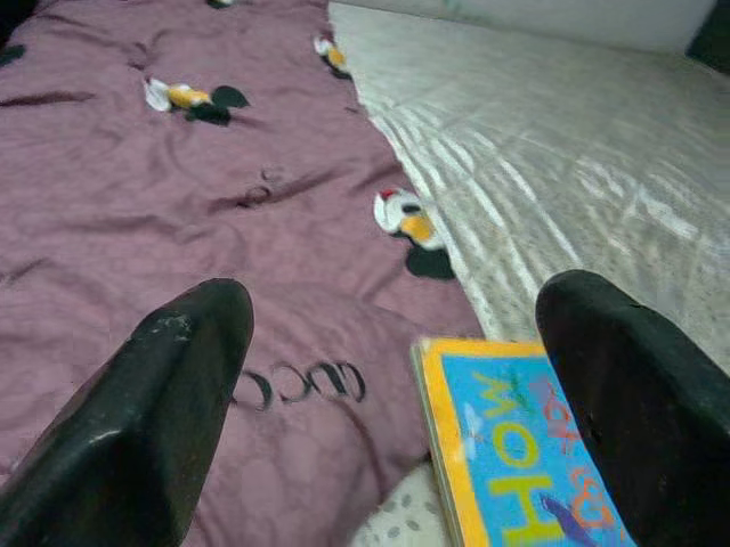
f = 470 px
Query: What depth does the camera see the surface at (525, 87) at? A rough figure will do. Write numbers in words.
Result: Nine hundred twenty millimetres.
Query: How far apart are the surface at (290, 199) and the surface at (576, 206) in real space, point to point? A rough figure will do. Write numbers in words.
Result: Three hundred sixty-six millimetres.
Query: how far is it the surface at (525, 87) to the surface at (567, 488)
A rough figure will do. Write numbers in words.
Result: Eight hundred thirty-nine millimetres.
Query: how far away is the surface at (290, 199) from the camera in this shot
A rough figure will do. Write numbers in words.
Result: Four hundred forty-one millimetres.
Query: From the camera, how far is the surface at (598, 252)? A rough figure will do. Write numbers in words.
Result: Five hundred twelve millimetres.
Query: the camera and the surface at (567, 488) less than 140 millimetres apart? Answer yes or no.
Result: No.
